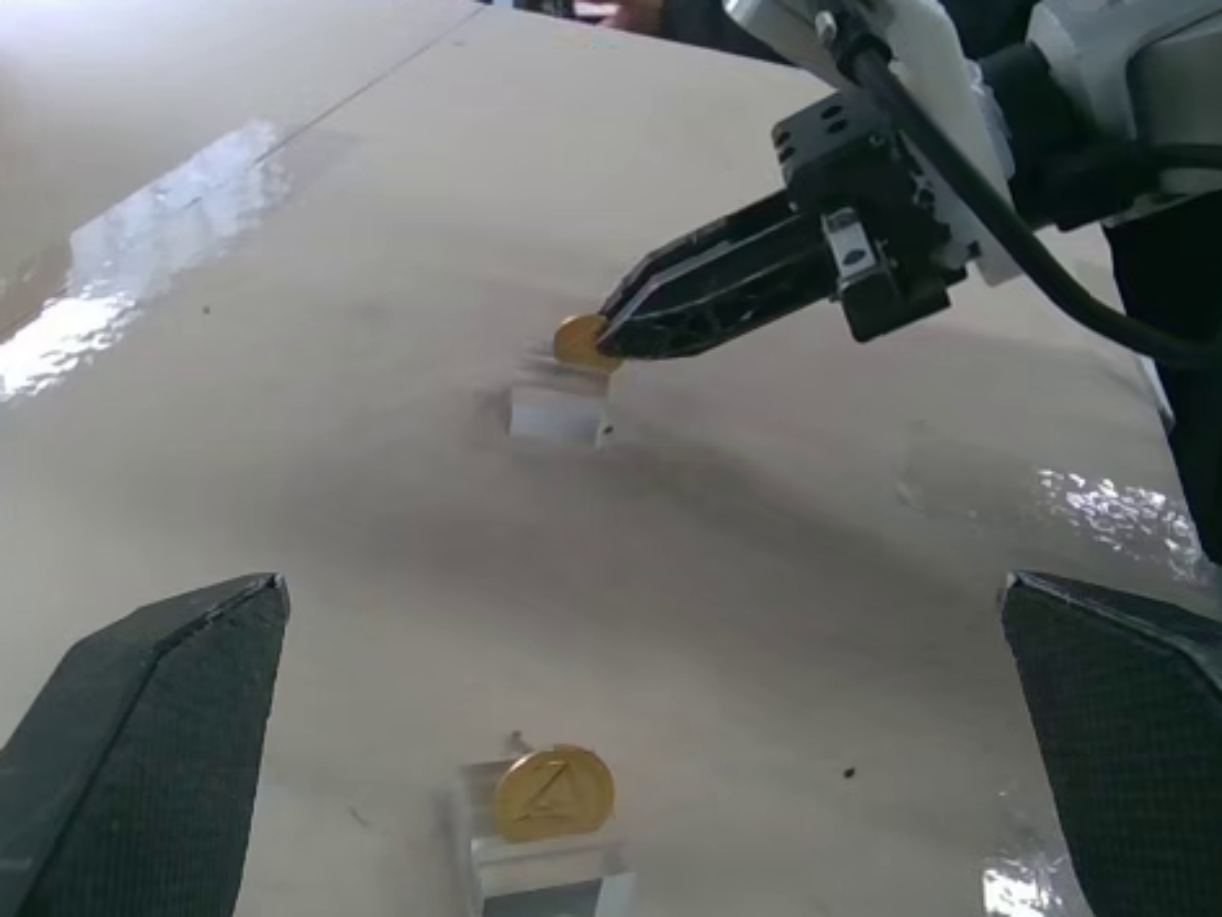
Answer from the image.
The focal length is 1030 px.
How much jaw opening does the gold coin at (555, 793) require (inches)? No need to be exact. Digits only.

1

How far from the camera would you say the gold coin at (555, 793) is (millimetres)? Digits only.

196

